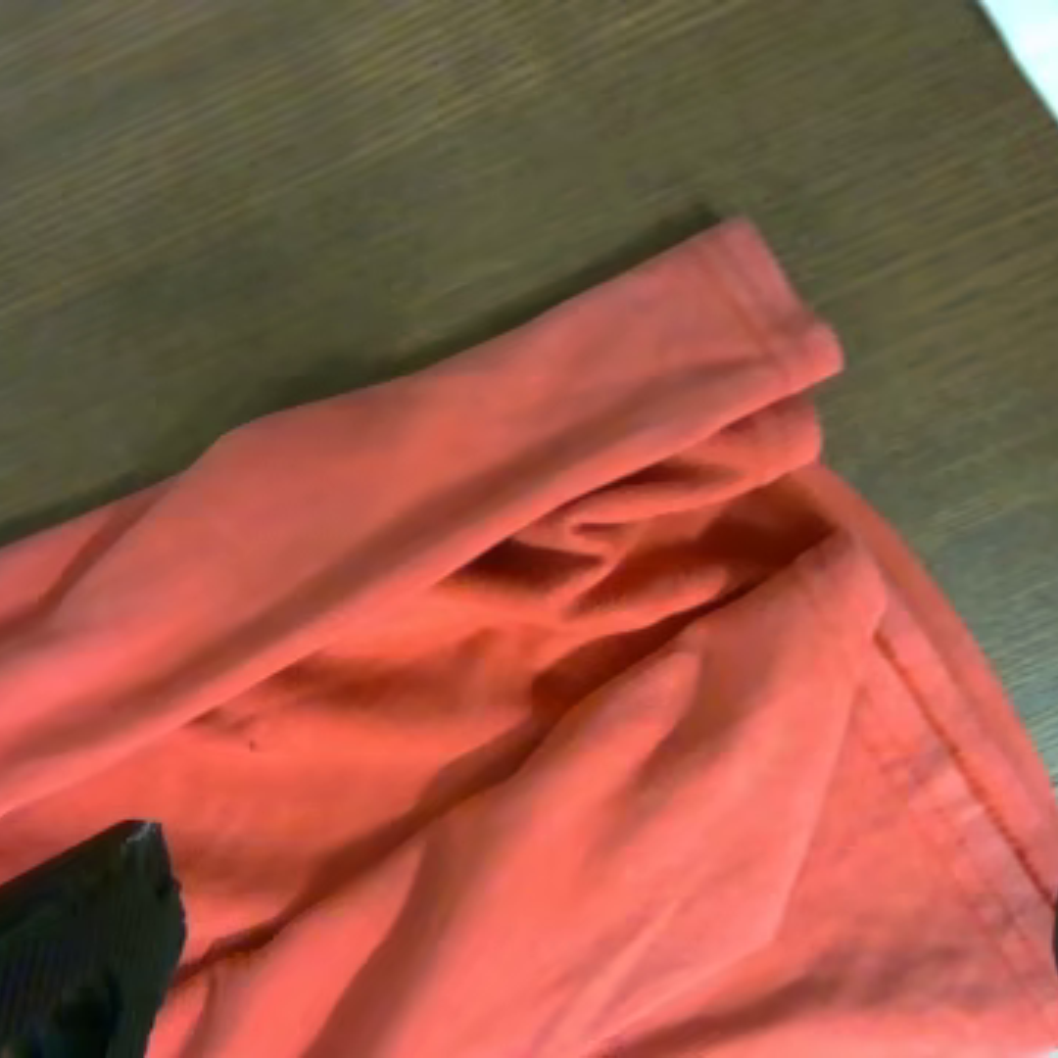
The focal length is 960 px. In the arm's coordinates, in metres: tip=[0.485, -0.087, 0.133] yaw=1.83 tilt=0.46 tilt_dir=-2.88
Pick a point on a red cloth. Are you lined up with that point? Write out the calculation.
Red cloth: pixel (518, 674)
Spot straight below the gripper: (618, 697)
Gap right in the picture ~ -0.024 m
Gap up in the picture ~ 0.004 m
Picture right, in the arm's axes = (cos(yaw), sin(yaw)) = (cos(1.83), sin(1.83)) = (-0.256, 0.967)
Picture up, in the arm's axes = (-sin(yaw), cos(yaw)) = (-0.967, -0.256)
Move = gap right * picture right + gap up * picture up = -0.024 * (-0.256, 0.967) + 0.004 * (-0.967, -0.256) = (0.002, -0.024) m
Goal = tip + move = (0.485, -0.087) + (0.002, -0.024) = (0.487, -0.111) m
Distance to move = sqrt(0.002**2 + (-0.024)**2) = 0.024 m
Lined up (within 0.02 m)? 0.024 >= 0.02, so no
